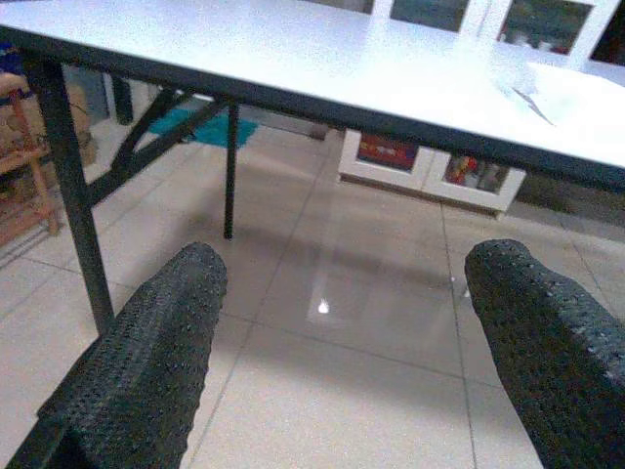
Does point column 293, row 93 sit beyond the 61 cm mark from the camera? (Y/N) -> N.
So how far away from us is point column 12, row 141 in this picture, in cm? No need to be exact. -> Approximately 112 cm.
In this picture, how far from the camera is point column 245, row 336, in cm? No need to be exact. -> Approximately 99 cm.
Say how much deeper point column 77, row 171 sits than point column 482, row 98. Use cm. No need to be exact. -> Approximately 12 cm.
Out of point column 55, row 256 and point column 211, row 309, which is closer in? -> Point column 211, row 309.
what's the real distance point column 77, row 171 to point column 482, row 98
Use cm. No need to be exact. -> Approximately 54 cm.
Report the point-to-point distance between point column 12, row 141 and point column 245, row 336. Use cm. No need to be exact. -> Approximately 87 cm.
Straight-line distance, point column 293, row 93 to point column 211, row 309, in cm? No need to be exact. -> Approximately 30 cm.
